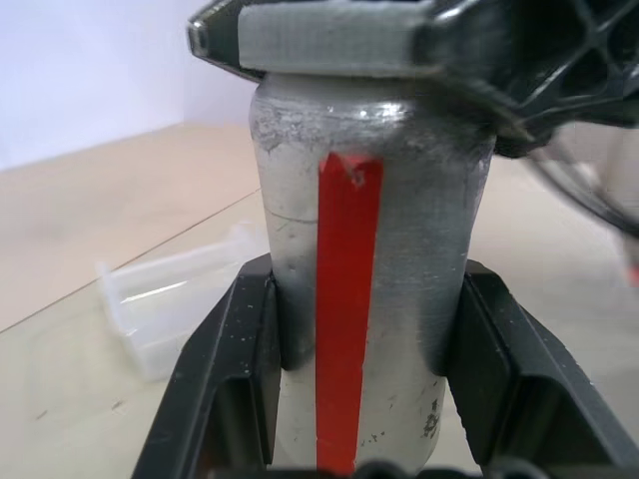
please estimate depth for the surface at (264, 314)
(in millimeters)
About 71mm

How far back from the lens is the surface at (303, 378), in millimeters?
About 85mm

Depth of the surface at (246, 273) from the viewer, in millimeters?
About 82mm

What is the distance between the surface at (273, 290) and the surface at (246, 273), measured point to point, in millimeters?
About 7mm

Depth to the surface at (405, 422), please. (in millimeters)
About 85mm

What's the as-the-crow-flies distance from the surface at (341, 434) to the surface at (303, 378), in millimeters?
About 14mm

distance from camera to the surface at (466, 271), in millimeters?
About 80mm

How far do you reckon the surface at (264, 314) is from the surface at (466, 271), in millimeters?
About 41mm

